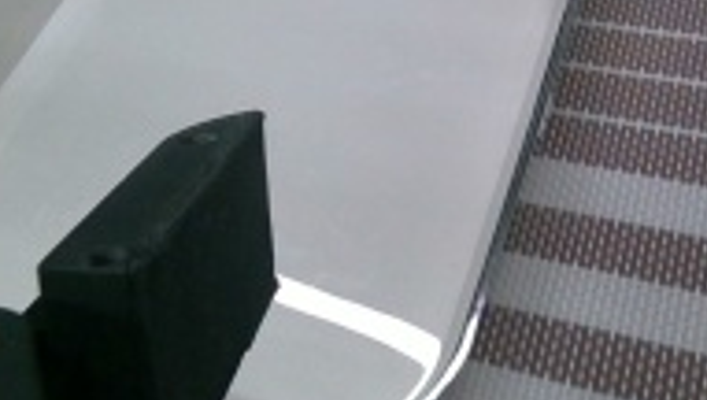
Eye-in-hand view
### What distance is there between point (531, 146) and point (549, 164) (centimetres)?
Roughly 1.4 cm

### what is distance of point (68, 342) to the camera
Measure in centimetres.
Roughly 7.1 cm

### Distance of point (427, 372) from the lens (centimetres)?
Roughly 15.5 cm

